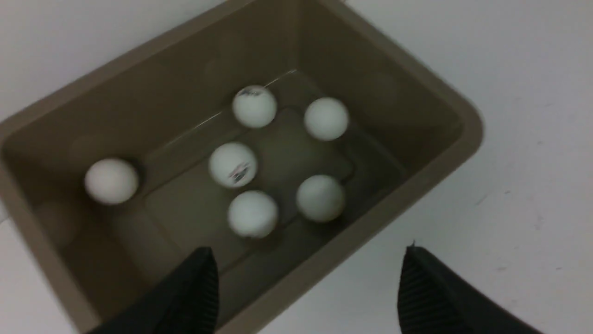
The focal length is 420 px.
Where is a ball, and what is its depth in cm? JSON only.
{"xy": [326, 114], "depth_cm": 36.0}
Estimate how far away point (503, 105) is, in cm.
41.7
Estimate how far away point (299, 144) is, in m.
0.384
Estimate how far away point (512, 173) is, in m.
0.382
